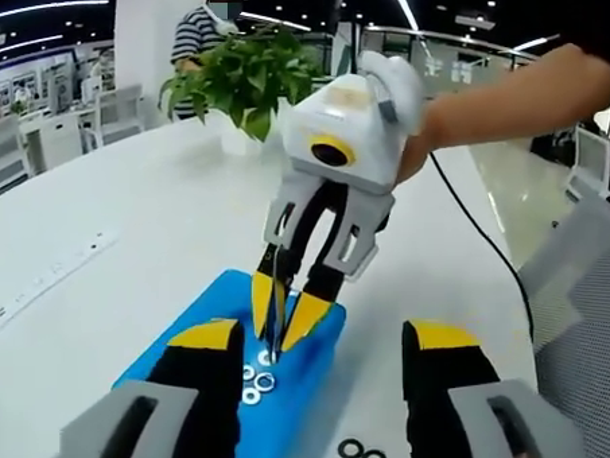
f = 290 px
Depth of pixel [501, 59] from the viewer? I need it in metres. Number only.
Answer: 4.06
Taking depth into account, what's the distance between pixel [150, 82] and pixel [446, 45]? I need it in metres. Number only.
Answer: 5.53
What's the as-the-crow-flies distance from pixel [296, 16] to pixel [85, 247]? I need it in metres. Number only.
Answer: 5.57
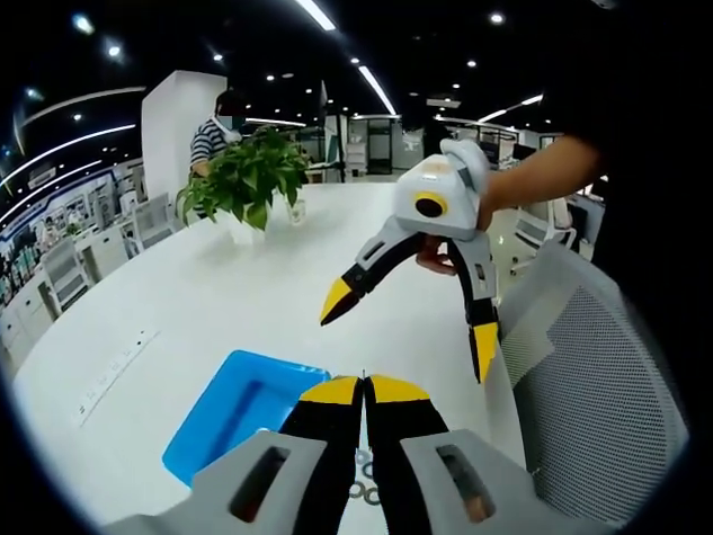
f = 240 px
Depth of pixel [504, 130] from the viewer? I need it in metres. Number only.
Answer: 4.51
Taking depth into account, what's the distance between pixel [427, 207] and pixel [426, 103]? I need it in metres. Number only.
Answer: 5.98
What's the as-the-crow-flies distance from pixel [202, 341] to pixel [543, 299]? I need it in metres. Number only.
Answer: 0.53
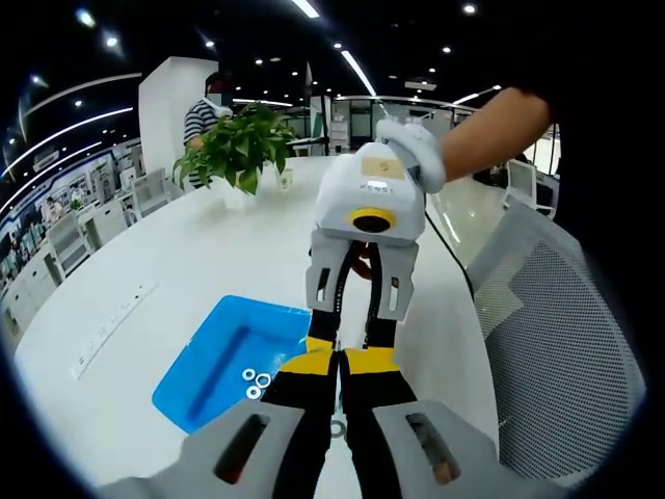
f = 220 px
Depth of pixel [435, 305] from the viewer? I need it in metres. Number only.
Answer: 0.29
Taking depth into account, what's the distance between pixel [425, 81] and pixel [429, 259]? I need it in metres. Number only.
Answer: 5.71
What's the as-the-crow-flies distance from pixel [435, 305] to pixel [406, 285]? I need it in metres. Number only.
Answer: 0.16
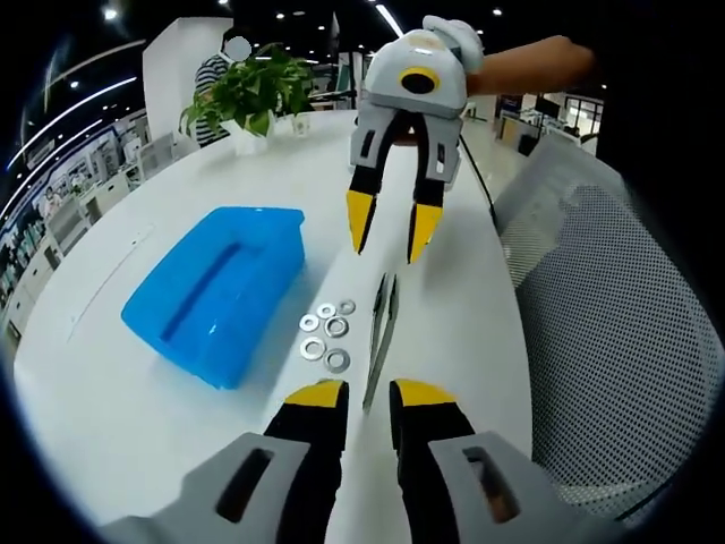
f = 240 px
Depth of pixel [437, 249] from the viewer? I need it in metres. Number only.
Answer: 0.26
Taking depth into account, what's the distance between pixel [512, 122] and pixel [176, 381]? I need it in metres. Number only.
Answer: 5.60
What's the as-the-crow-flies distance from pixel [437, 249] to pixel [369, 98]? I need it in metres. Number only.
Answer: 0.17
